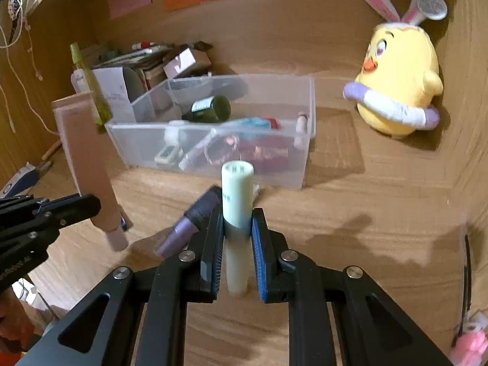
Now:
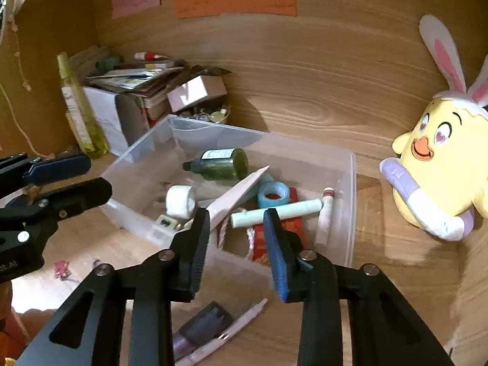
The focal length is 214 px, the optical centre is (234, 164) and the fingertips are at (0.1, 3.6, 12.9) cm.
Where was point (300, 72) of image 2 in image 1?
[266, 37]
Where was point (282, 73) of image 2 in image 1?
[252, 40]
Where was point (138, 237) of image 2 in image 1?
[144, 168]
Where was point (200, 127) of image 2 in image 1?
[191, 86]
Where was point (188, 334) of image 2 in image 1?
[192, 215]
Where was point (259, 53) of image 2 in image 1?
[232, 28]
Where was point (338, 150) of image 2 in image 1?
[301, 77]
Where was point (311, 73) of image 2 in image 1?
[275, 36]
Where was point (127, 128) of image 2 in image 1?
[132, 95]
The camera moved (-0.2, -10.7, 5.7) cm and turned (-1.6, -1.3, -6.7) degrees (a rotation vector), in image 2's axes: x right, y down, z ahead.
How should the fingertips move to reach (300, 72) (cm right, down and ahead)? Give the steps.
Same point in image 1: (266, 37)
Lens distortion: too large to triangulate
Estimated depth ≈ 29.0 cm
Right of the camera ≈ 10.0 cm
Down from the camera ≈ -13.9 cm
Offset = (right, down, depth) − fingertips = (10.0, -13.9, 29.0) − (0.1, 3.6, 12.9) = (9.9, -17.5, 16.1) cm
Would closing now pinch that exact spot? no
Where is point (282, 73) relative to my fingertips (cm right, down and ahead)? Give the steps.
Same point in image 1: (252, 40)
Lens distortion: too large to triangulate
Estimated depth ≈ 30.3 cm
Right of the camera ≈ 7.3 cm
Down from the camera ≈ -14.1 cm
Offset = (right, down, depth) − fingertips = (7.3, -14.1, 30.3) − (0.1, 3.6, 12.9) = (7.2, -17.7, 17.4) cm
Would closing now pinch that exact spot? no
